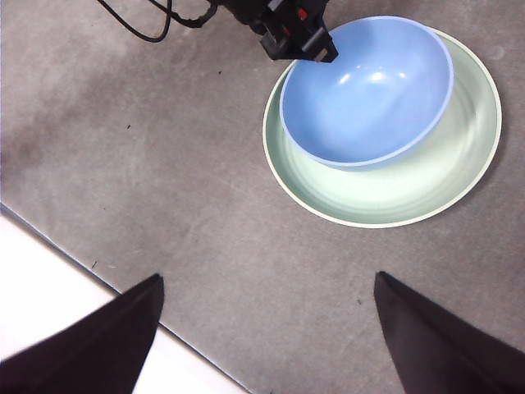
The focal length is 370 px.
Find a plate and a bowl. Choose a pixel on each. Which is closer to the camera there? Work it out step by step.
Plate: at (460, 164), depth ≈ 31.3 cm
Bowl: at (369, 90), depth ≈ 35.7 cm
Compare the depths: 31.3 < 35.7
Closer: plate
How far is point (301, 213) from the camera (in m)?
0.34
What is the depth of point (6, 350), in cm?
37.4
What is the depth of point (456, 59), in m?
0.33
